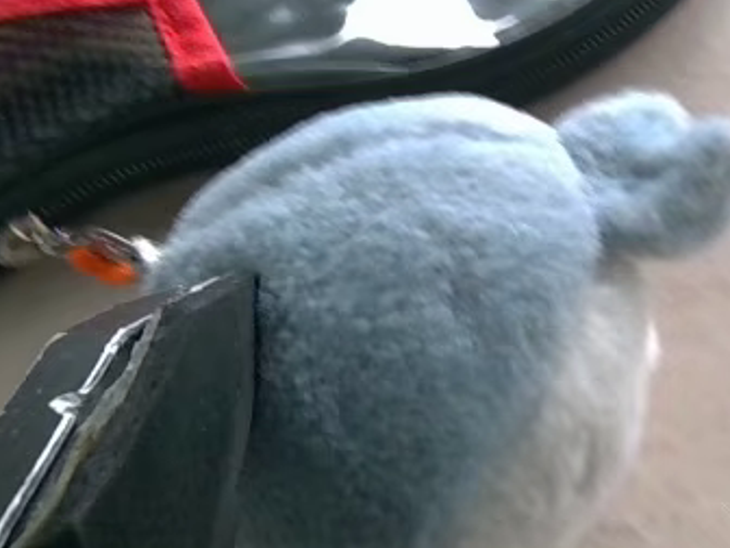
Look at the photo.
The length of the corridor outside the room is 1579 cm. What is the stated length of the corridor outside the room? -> 1579 cm
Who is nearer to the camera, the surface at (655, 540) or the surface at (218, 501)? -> Closer: the surface at (218, 501)
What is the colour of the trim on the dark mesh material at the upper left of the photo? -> Red
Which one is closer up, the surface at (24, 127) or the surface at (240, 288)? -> The surface at (240, 288) is nearer.
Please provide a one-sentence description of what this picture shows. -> A dark gripper finger is next to a fuzzy grey-blue and whitish plush object on a beige surface, with a dark zippered item with red trim behind it.
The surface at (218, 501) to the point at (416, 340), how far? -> Roughly 2.4 cm in a straight line.
